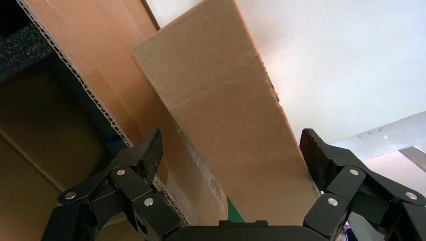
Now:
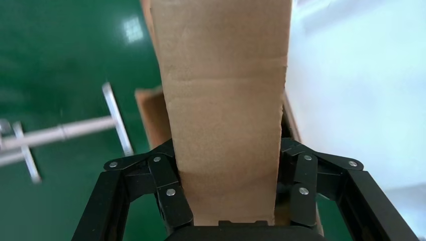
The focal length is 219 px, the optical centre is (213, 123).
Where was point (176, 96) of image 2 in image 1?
moved
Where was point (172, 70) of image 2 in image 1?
moved
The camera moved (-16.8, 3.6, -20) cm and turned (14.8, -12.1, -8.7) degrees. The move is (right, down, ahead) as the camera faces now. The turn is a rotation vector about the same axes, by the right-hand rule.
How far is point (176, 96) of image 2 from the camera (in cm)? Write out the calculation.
Same point in image 1: it moved, so can't triangulate
Estimated depth ≈ 10.1 cm
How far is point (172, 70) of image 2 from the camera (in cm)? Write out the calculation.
Same point in image 1: it moved, so can't triangulate
Estimated depth ≈ 9.6 cm
